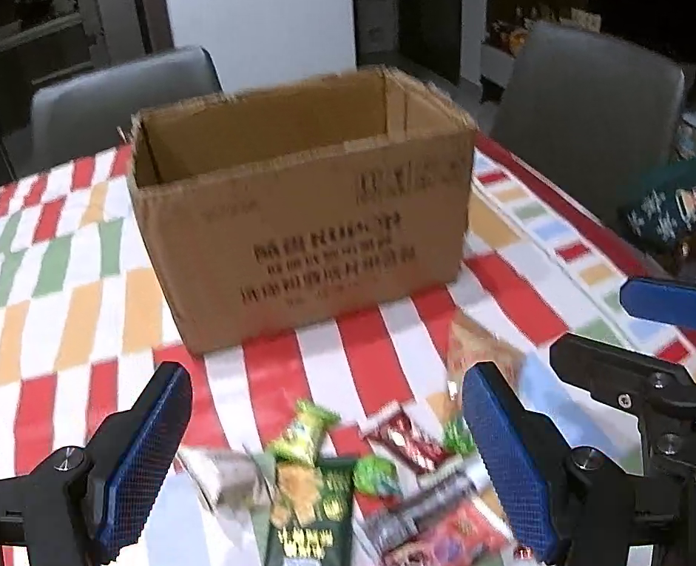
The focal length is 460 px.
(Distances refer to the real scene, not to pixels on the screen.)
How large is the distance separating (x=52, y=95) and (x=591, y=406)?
89.7 cm

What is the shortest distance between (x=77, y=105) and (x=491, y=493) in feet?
2.732

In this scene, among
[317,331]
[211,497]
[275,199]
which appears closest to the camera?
[211,497]

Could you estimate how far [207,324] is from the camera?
0.314 m

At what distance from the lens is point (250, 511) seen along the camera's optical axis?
250 millimetres

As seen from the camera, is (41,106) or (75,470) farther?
(41,106)

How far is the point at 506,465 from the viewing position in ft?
0.282

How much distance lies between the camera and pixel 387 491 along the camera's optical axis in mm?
248

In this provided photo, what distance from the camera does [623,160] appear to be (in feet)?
2.206

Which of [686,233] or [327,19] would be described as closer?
[686,233]

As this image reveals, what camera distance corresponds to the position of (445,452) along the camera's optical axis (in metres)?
0.260

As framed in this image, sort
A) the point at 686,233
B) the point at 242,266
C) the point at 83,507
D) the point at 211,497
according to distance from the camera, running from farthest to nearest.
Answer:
the point at 686,233 → the point at 242,266 → the point at 211,497 → the point at 83,507

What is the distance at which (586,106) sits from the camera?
709 millimetres

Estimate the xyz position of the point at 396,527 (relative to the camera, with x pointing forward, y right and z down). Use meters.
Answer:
(0.228, 0.028, 0.137)

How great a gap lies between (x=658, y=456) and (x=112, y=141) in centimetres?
83.9

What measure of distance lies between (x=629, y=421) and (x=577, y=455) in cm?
26.5

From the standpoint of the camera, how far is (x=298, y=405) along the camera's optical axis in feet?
0.962

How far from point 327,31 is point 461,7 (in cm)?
160.1

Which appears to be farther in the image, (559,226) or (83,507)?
(559,226)

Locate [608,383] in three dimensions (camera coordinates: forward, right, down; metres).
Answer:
(0.121, 0.080, 0.032)

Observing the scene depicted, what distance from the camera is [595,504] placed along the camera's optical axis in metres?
0.064

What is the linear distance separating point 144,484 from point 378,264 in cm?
26.5

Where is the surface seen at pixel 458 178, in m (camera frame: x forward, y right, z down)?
(0.304, 0.077, -0.071)
